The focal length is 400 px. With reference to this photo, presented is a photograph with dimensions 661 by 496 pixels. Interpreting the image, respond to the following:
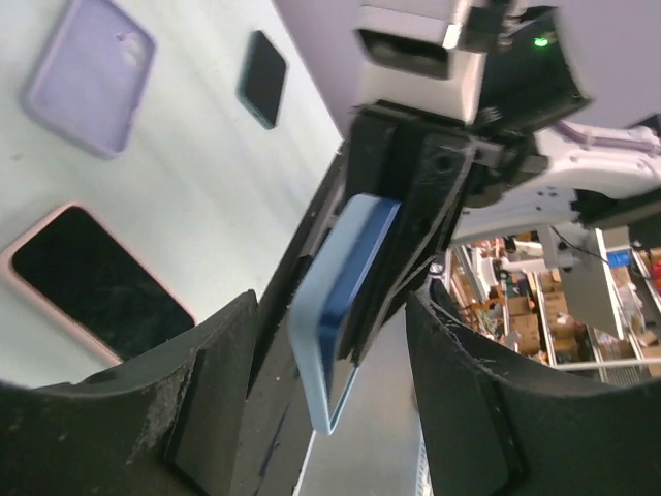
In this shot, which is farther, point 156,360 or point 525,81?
point 525,81

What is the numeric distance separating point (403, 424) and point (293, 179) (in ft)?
1.579

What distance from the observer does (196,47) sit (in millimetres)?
465

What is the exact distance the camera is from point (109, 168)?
0.338 m

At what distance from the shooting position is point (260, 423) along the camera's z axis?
1.388ft

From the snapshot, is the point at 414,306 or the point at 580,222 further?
the point at 580,222

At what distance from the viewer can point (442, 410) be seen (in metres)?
0.099

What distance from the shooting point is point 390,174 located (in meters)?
0.214

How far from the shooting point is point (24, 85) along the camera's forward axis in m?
0.292

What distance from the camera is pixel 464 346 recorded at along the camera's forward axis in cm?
9.1

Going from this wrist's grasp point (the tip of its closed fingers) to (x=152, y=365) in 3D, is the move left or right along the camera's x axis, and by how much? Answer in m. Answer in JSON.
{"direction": "left", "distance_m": 0.035}

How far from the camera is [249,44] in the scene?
565 millimetres

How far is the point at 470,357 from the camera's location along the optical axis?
0.278ft

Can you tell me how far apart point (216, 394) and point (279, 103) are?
0.549m

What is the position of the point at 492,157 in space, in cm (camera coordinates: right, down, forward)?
(8.2, -4.9, 20.9)

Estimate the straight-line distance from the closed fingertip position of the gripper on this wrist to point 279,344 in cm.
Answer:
34.9

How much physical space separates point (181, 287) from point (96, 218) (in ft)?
0.325

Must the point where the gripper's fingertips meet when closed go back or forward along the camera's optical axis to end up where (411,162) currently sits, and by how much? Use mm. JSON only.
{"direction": "forward", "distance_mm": 57}

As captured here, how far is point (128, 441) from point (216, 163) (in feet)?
1.402

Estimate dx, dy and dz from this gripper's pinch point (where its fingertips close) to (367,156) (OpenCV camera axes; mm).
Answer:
(19, -66, 56)

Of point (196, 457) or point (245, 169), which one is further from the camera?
point (245, 169)

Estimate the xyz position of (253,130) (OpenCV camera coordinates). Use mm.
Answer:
(-106, -158, 529)

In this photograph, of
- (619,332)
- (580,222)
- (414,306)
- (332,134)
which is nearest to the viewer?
(414,306)

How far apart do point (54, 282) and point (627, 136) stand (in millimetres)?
513

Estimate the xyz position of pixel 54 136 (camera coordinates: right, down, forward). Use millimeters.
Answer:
(-212, -86, 303)

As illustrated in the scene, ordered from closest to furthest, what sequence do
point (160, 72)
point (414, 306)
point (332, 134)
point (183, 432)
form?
point (183, 432) → point (414, 306) → point (160, 72) → point (332, 134)

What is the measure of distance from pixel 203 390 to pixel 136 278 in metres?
0.271
